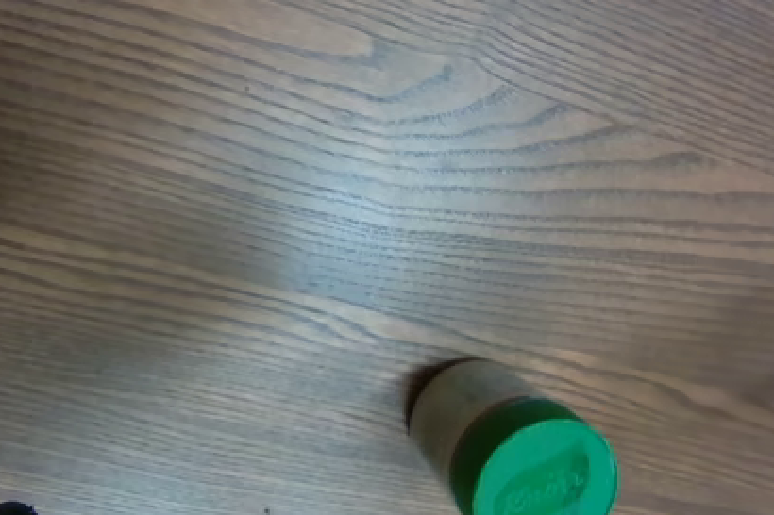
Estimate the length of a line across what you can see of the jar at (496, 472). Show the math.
Physical span ~ 6.0 cm
Endpoints: (460, 509), (563, 406)
Span in the image = sqrt((563 - 460)**2 + (509 - 406)**2) = 146 px
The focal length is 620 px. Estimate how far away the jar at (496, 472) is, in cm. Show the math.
Depth = focal length * physical span / span in the image = 620 * 6.0 / 146 = 25.5 cm
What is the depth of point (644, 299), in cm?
33.5
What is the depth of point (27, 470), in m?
0.294
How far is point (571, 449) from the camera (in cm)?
24.8
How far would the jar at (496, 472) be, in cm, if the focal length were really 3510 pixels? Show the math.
Depth = focal length * physical span / span in the image = 3510 * 6.0 / 146 = 144.2 cm
